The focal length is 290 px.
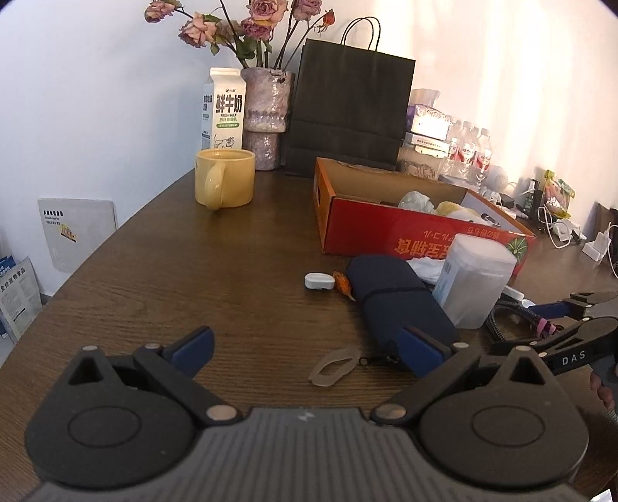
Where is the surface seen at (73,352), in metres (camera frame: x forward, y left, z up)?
(0.162, 0.183, -0.074)

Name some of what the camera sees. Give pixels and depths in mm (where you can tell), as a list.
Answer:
- wooden table (192, 278): 272 mm
- clear soft ring (335, 369)
- navy pouch (398, 304): 234 mm

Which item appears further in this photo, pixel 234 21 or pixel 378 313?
pixel 234 21

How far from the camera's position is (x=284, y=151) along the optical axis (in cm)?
67.3

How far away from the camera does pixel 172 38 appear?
1.813 feet

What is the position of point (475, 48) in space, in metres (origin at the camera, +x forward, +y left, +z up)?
(0.565, -0.494, 0.612)

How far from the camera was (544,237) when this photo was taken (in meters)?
0.623

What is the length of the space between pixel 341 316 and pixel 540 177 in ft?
3.335

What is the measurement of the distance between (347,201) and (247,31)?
422mm

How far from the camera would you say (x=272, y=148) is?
643 millimetres

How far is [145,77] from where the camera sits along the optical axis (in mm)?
603

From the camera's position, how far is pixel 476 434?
4.6 centimetres

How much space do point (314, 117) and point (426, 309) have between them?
521mm

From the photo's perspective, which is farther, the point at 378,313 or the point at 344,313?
the point at 344,313

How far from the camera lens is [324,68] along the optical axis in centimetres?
54.1

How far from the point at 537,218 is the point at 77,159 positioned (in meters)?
1.562

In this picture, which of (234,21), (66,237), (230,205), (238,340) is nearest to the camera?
(238,340)

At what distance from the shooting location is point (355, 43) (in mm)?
589
